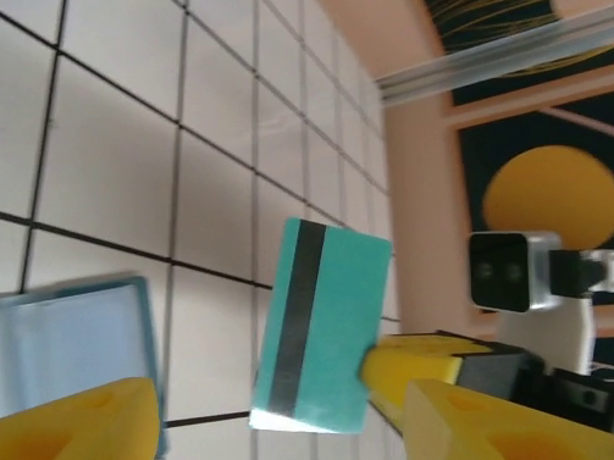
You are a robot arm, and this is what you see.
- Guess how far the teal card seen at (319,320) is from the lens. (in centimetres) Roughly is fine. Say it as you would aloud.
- Twenty centimetres.
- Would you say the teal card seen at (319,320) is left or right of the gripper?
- Right.
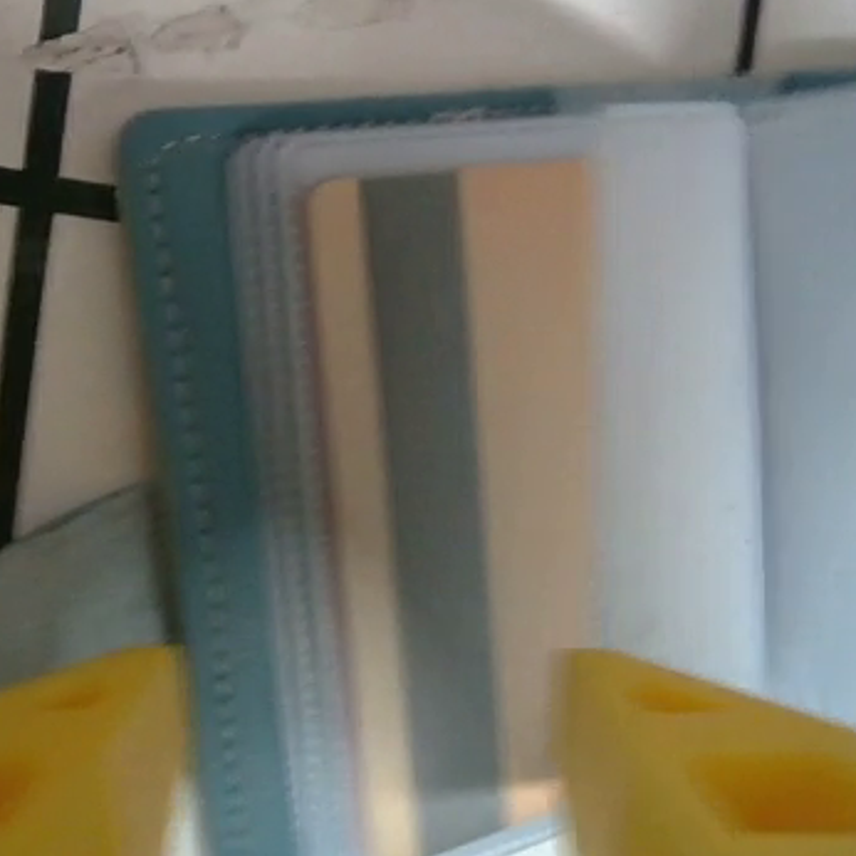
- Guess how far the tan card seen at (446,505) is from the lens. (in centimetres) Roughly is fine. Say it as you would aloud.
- Twelve centimetres.
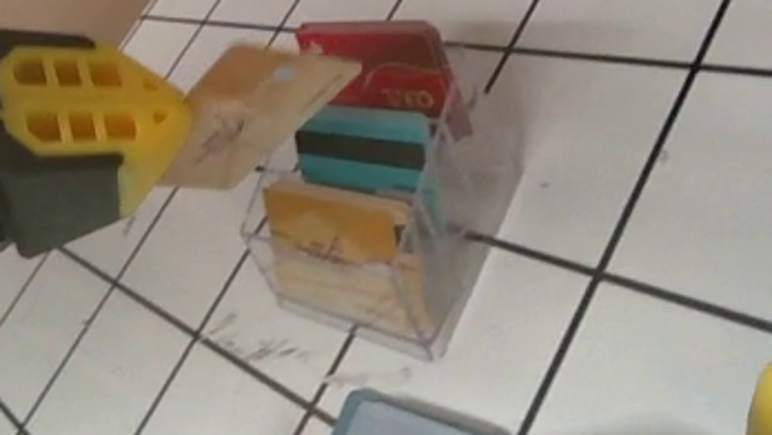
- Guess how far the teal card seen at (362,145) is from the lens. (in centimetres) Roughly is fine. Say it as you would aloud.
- Thirty-nine centimetres.
